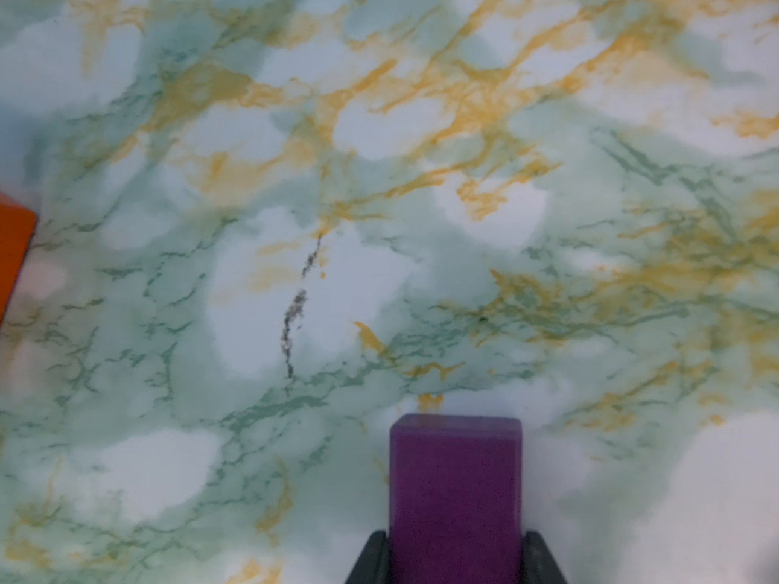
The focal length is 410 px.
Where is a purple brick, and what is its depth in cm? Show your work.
Location: (454, 458)
Edges: (390, 561), (519, 561)
Span in the image = 519 − 390 = 129 px
Physical span ≈ 2.7 cm
Depth = focal length × physical span ÷ span in the image = 410 × 2.7 ÷ 129 = 8.6 cm
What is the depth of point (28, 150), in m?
0.12
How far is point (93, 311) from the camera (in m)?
0.12
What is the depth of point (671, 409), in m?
0.09
